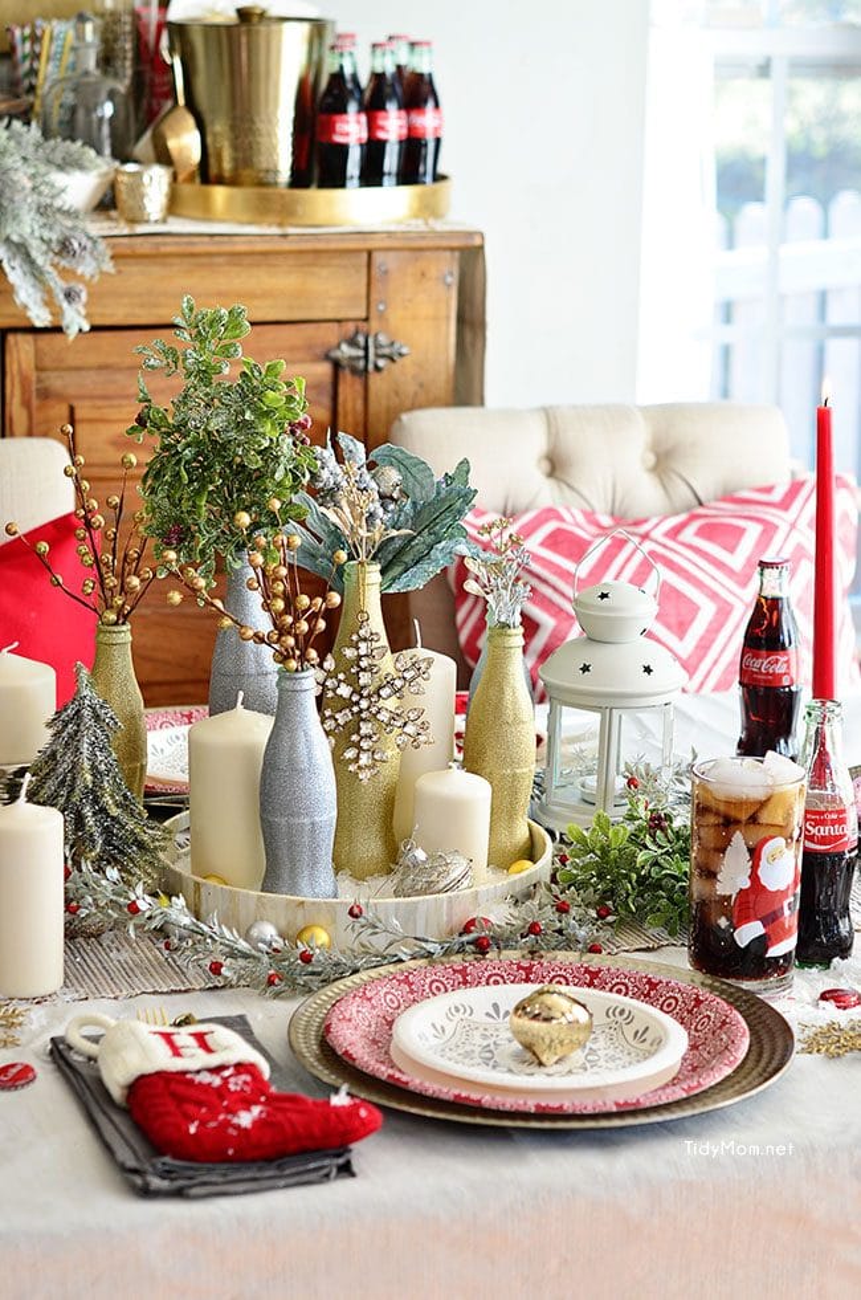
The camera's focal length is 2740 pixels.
Order the gold glitter bottle at column 363, row 728 and the gray folded napkin at column 188, row 1172 by distance to the camera: which is closest?
Answer: Looks like the gray folded napkin.
Work out how long the red patterned plate at column 415, row 985 is. In feet, please.
Answer: It's 0.9 feet long.
Give me the longest visible dimension of the gold glitter bottle at column 363, row 728. In feet, please.
Answer: Best guess, 0.8 feet.
